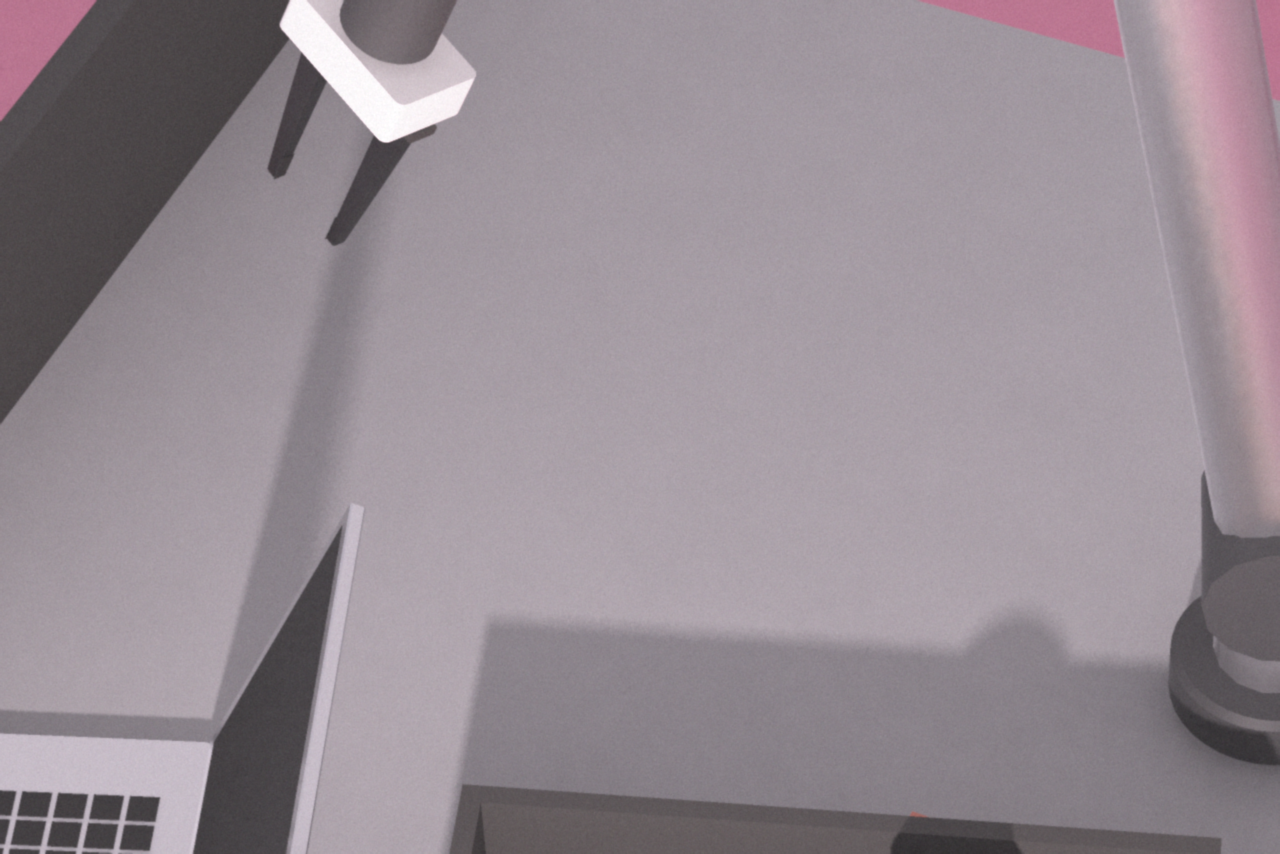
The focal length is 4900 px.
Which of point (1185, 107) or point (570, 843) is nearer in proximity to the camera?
point (1185, 107)

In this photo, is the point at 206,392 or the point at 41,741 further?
the point at 206,392

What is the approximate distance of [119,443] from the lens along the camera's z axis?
274.6cm

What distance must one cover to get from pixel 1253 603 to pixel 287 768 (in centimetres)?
49.8

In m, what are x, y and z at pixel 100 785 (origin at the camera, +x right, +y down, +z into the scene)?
(-0.282, 0.187, 2.561)

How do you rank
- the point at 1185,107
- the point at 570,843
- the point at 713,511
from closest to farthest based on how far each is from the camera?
the point at 1185,107 → the point at 570,843 → the point at 713,511

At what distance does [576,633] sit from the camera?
2635 millimetres

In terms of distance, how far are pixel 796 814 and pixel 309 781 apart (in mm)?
270

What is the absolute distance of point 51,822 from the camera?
2545 mm

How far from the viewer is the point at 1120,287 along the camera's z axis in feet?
9.18

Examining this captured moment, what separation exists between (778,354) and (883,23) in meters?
0.28

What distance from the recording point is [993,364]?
9.055 ft

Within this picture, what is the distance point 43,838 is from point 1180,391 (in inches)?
26.93

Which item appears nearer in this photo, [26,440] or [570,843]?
[570,843]

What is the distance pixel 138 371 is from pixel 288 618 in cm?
34.3

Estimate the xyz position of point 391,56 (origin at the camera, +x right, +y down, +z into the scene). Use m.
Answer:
(-0.115, -0.171, 2.269)

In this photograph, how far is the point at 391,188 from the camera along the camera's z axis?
9.442ft

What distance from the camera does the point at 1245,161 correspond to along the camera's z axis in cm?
227.6

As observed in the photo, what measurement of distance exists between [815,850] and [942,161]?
0.57 m

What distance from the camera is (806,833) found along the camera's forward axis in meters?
2.44

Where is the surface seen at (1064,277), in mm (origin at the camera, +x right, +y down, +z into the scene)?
(243, -86, 2805)

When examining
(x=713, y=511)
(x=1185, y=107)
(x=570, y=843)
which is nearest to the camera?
(x=1185, y=107)

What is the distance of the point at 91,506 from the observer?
2714 millimetres
